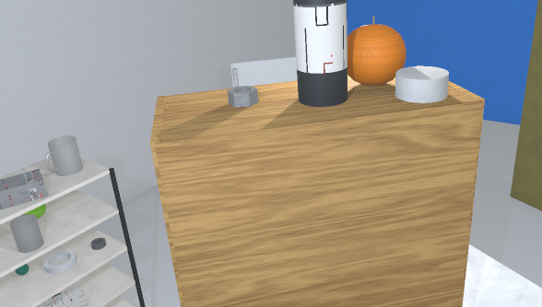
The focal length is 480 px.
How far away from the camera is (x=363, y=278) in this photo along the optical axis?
1.979ft

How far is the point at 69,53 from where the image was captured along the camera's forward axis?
2.596m

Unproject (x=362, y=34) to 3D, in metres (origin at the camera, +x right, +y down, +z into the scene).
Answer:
(0.112, -0.145, 0.577)

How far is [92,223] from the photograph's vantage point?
1633mm

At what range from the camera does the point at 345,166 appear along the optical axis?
1.752ft

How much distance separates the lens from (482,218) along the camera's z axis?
2.603 meters

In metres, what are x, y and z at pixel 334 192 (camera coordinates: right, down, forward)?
(0.073, 0.044, 0.545)

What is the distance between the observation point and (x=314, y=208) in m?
0.549

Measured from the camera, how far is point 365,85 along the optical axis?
61.8 cm

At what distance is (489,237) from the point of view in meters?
2.446

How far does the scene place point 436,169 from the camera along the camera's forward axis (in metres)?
0.557

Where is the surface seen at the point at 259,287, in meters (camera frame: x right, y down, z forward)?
(-0.013, 0.161, 0.580)
